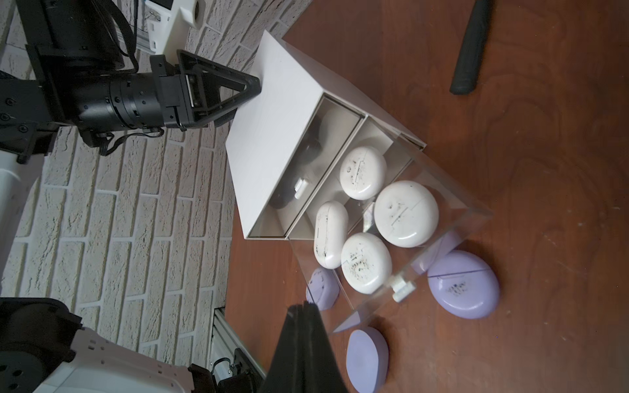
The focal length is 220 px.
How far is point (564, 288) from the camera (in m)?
0.15
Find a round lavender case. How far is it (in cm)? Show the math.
Location: (368, 348)
Edge pixels: (346, 358), (387, 361)
Size in the image = sqrt((387 - 346)^2 + (361 - 358)^2) = 41 px
Physical size: about 4.5 cm
Distance = focal length * physical size / size in the image = 220 * 4.5 / 41 = 24.1 cm
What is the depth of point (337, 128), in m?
0.18
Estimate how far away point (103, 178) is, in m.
0.55
